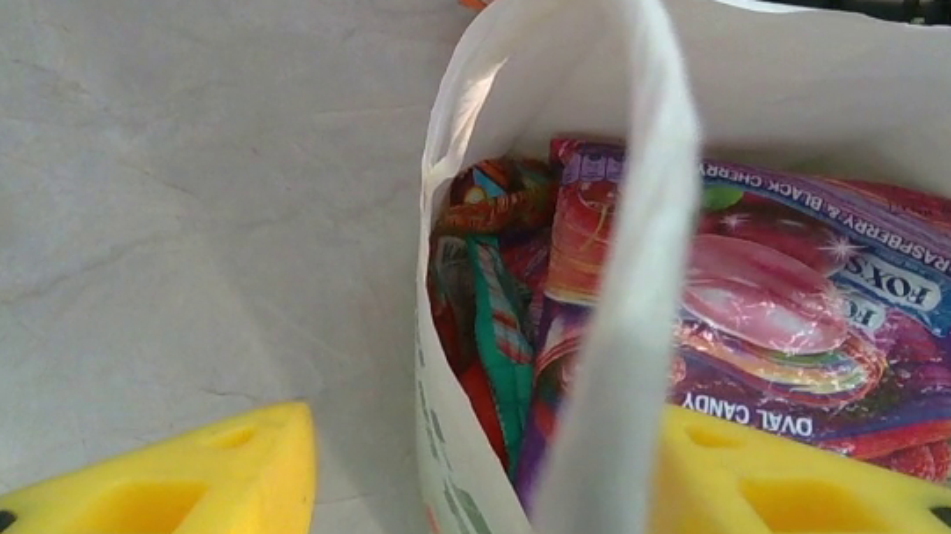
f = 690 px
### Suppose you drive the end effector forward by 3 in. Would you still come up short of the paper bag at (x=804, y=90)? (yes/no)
yes

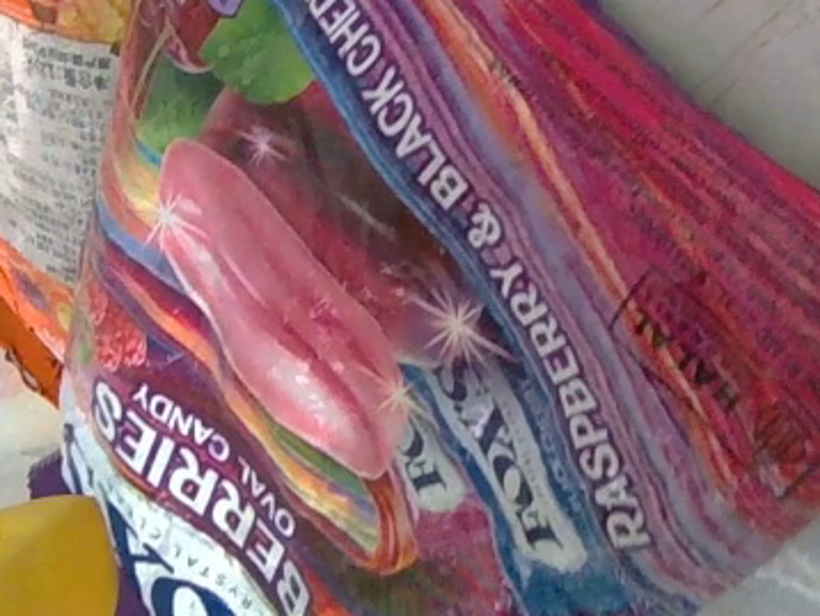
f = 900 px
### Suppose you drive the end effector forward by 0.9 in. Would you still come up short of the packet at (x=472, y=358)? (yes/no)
no

